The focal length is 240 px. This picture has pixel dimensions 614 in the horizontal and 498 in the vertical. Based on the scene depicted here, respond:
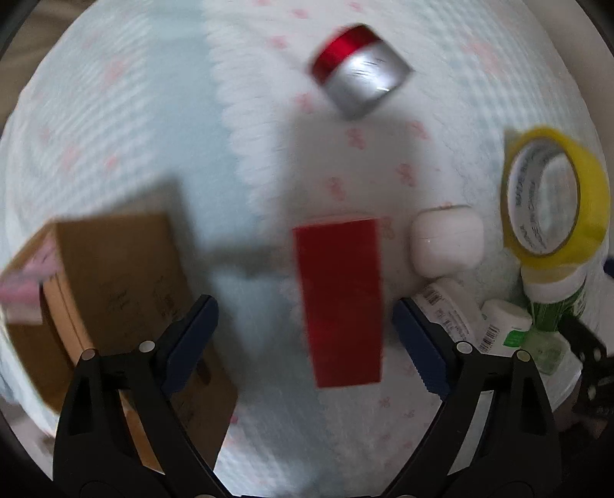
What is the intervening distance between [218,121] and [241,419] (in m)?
0.238

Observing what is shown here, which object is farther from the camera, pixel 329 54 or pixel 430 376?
pixel 329 54

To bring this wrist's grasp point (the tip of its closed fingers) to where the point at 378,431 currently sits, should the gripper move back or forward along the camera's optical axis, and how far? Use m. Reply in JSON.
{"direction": "forward", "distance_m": 0.023}

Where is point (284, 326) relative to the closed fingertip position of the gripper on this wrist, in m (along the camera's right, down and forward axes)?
(-0.015, 0.024, 0.014)

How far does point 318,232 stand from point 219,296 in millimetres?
89

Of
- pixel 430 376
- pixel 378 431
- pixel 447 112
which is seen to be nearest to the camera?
pixel 430 376

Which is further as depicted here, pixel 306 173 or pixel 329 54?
pixel 306 173

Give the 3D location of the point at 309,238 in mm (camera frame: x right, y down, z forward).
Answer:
(0, 1, 94)

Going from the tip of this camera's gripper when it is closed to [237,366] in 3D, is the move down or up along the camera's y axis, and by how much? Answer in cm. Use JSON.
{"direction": "down", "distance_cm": 6.2}

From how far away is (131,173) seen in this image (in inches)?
5.26

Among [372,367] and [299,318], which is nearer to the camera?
[372,367]

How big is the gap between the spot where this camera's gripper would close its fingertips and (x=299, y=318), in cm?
2.3

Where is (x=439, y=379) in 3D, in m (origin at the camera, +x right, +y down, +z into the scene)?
(0.047, 0.051, 0.063)

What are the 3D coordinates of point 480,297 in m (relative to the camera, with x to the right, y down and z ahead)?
(0.127, 0.047, 0.137)

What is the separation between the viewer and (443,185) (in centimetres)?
13.1

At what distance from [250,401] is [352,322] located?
0.131m

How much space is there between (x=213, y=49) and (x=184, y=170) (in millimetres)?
94

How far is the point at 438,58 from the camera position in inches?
4.61

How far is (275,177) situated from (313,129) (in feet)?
0.119

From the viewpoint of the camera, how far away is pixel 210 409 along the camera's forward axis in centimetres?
10.8

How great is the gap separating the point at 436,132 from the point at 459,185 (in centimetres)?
3.8

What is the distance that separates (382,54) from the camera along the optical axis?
89 millimetres

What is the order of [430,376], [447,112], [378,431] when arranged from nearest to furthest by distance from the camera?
[430,376] < [447,112] < [378,431]

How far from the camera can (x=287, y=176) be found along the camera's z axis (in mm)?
133

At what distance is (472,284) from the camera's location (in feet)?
0.448

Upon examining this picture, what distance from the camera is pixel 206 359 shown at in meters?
0.130

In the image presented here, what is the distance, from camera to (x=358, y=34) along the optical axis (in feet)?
0.277
